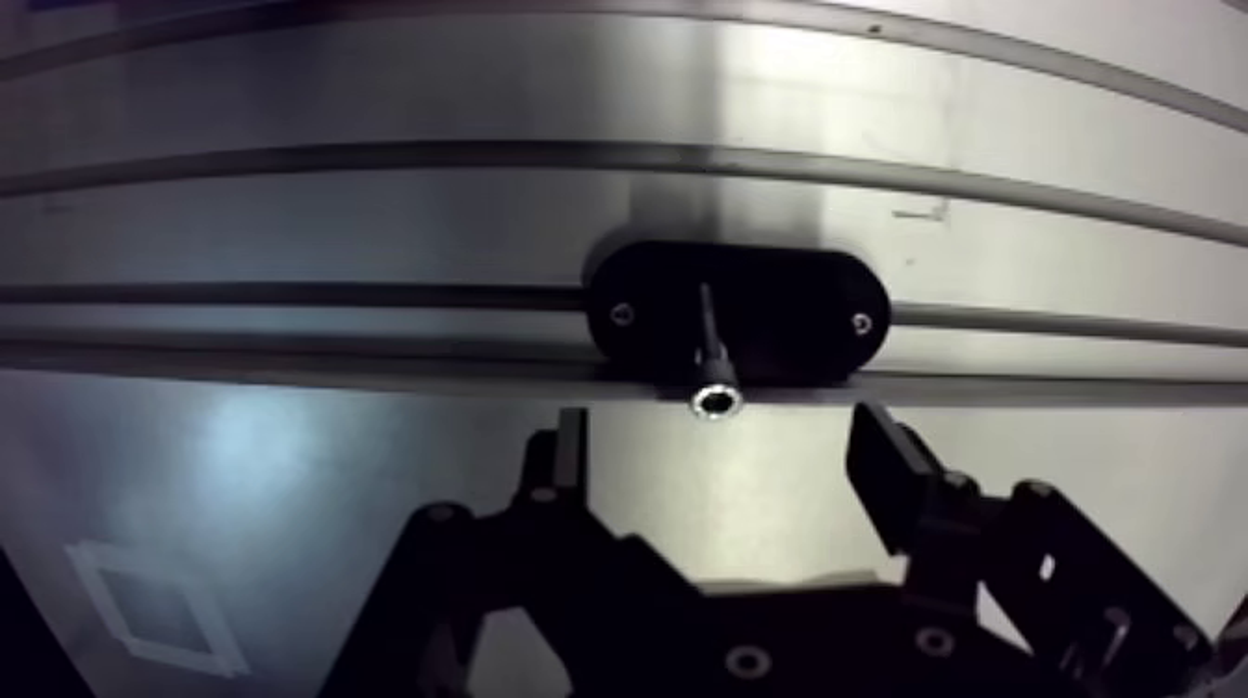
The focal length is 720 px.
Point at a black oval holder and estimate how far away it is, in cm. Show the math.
Pixel: (808, 320)
Edges: (586, 311), (891, 322)
Size in pixels = sqrt((891 - 586)^2 + (322 - 311)^2) = 305 px
True size: about 10.4 cm
Distance from the camera = focal length * true size / size in pixels = 720 * 10.4 / 305 = 24.6 cm
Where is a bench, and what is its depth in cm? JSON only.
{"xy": [372, 223], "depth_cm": 22.9}
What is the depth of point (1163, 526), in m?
0.28
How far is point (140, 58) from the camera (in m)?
0.20
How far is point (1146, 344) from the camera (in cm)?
24.3
